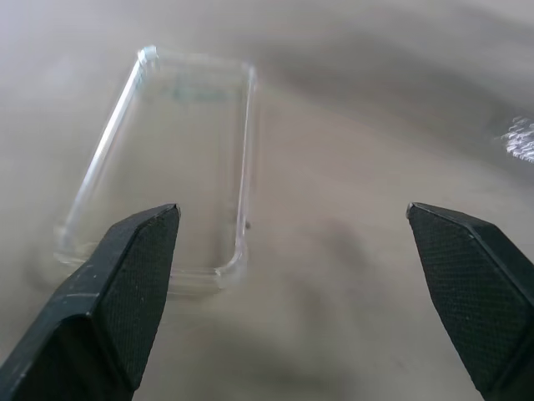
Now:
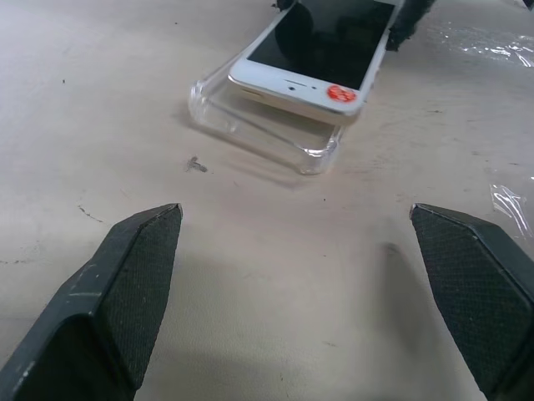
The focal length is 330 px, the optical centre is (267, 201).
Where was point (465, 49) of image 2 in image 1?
out of view
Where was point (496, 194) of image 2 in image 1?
hidden
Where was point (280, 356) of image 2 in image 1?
out of view
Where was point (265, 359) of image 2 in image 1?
out of view
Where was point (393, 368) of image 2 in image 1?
out of view
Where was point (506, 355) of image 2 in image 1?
on the gripper
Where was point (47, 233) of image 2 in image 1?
hidden
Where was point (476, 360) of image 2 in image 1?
on the gripper
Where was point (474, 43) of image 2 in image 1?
out of view
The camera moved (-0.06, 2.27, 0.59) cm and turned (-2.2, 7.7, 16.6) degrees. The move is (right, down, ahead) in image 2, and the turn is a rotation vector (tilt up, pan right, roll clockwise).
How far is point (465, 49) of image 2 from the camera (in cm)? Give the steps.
In image 1: out of view, so can't triangulate
Estimated depth ≈ 18.2 cm
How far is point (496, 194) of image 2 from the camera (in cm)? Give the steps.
In image 1: hidden, so can't triangulate
Estimated depth ≈ 11.9 cm
